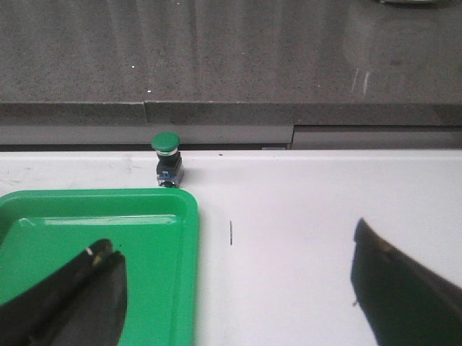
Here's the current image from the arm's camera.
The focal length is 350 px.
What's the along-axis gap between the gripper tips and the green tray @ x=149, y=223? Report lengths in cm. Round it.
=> Estimated 31cm.
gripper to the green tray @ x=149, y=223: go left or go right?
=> Left for the green tray @ x=149, y=223.
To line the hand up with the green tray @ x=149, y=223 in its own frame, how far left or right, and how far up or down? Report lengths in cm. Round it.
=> Move the gripper 11cm left and 16cm down.
